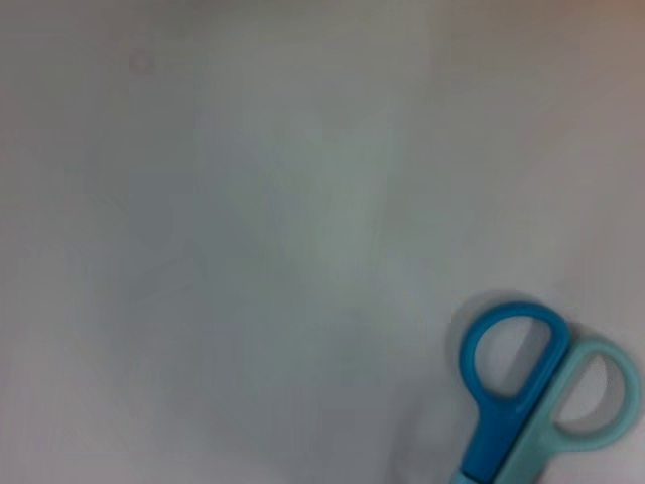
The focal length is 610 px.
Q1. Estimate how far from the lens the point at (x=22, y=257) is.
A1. ~19.8 cm

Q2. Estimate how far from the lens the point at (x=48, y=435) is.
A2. ~19.9 cm

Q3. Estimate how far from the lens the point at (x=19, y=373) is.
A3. ~19.9 cm

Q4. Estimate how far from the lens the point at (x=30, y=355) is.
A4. ~19.9 cm

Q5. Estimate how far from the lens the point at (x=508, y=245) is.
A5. ~18.2 cm

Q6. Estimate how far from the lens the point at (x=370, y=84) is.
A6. ~18.4 cm

